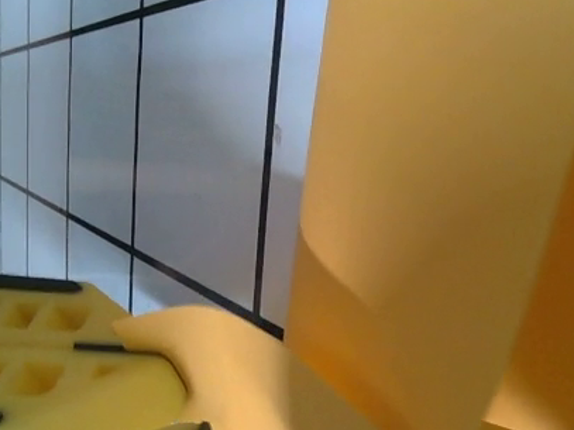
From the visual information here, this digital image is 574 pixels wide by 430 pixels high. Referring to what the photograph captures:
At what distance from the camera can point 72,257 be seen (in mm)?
323

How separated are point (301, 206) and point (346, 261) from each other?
0.026 meters

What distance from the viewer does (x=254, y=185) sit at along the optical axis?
168mm

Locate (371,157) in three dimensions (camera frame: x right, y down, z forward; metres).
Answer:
(0.019, -0.013, 0.122)

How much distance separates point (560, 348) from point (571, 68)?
0.153 ft

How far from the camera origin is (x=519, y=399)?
9.8 centimetres

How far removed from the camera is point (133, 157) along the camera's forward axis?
0.245 m

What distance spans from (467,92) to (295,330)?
7.8cm

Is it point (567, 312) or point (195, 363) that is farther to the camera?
point (195, 363)

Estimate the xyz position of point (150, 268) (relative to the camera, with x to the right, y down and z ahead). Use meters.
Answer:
(-0.056, 0.022, 0.232)

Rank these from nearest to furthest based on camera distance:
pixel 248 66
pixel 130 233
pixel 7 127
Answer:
pixel 248 66, pixel 130 233, pixel 7 127

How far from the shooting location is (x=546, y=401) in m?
0.094

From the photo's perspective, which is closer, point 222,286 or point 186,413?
point 186,413

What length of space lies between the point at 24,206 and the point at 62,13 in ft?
0.517

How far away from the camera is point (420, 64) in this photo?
0.111 m

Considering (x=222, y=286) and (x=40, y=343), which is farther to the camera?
(x=222, y=286)

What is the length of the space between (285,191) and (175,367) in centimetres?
5.5

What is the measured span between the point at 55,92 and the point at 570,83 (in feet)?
1.038

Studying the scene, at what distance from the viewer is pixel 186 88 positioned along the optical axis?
0.203 m

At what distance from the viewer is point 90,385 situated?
4.74 inches

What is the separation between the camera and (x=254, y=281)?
0.555 feet

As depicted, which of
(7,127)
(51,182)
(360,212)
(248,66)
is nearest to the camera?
(360,212)

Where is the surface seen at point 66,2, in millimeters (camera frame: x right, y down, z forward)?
(-122, -118, 320)
